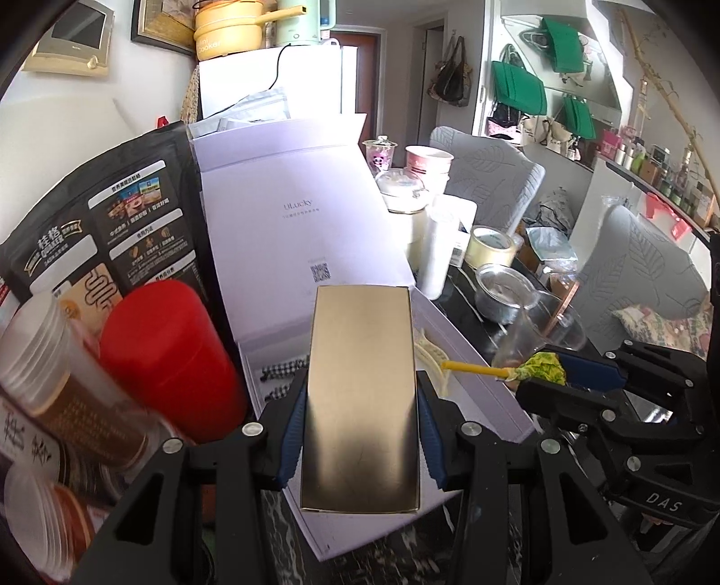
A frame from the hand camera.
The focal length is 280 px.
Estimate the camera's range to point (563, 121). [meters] 1.40
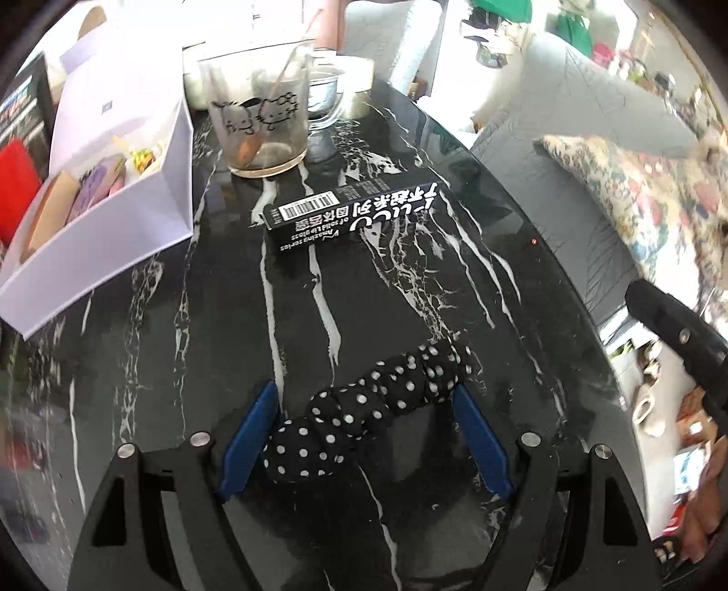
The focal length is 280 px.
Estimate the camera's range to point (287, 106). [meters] 0.15
